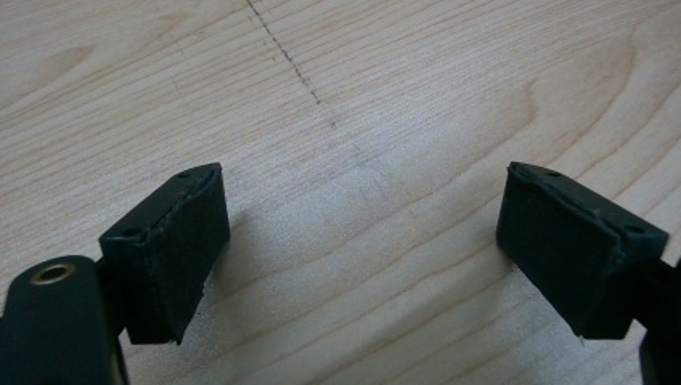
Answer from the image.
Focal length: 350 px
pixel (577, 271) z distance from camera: 6.8 cm.
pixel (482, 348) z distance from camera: 8.8 cm.
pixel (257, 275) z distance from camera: 9.5 cm.
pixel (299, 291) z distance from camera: 9.3 cm.
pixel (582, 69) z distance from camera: 12.8 cm.
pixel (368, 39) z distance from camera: 13.2 cm.
